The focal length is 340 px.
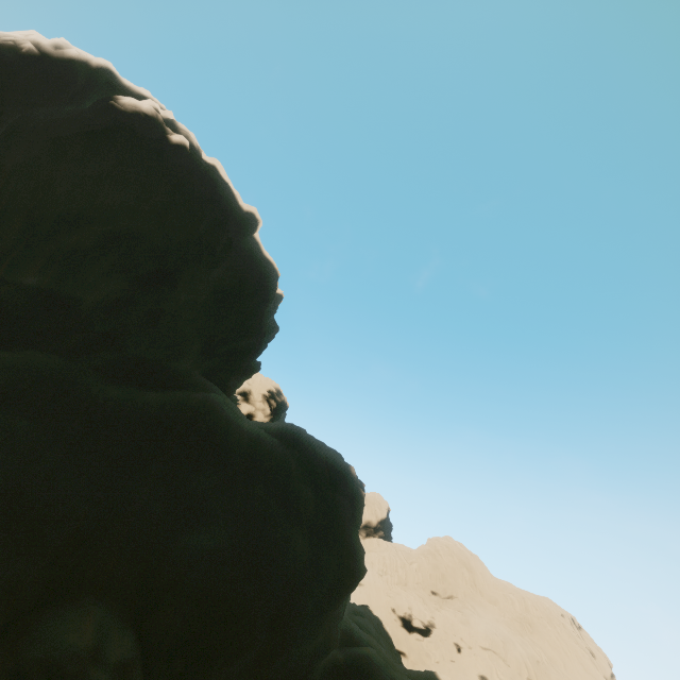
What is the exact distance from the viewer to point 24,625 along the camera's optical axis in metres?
13.2

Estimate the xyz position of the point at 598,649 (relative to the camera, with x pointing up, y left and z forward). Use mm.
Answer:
(-52863, -44158, 58031)

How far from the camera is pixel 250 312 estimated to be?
123 feet

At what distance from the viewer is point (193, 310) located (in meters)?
31.3

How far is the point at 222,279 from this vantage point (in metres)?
35.1

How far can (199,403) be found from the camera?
2541 cm

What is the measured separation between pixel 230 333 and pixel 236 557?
21.9 metres

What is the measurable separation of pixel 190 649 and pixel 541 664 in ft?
204

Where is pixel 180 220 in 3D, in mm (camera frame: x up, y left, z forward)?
(9256, 12382, 26328)

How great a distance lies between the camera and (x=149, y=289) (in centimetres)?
2531

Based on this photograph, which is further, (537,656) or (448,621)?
(448,621)

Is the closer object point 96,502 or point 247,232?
point 96,502

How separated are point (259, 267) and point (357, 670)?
37.2 meters

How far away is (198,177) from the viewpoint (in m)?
27.3

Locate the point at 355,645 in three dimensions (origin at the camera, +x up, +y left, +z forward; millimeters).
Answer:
(-26069, -1315, 29016)

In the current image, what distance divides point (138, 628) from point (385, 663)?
21.9 m

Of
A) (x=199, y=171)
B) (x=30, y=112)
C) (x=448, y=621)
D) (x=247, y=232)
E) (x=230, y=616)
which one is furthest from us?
(x=448, y=621)

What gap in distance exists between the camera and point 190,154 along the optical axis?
26.1 m

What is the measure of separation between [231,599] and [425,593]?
64.7 m

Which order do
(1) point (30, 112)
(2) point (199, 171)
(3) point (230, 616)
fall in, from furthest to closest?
(2) point (199, 171) > (1) point (30, 112) > (3) point (230, 616)

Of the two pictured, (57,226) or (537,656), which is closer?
(57,226)

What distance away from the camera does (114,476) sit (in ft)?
63.9

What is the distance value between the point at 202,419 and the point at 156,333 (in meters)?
7.72
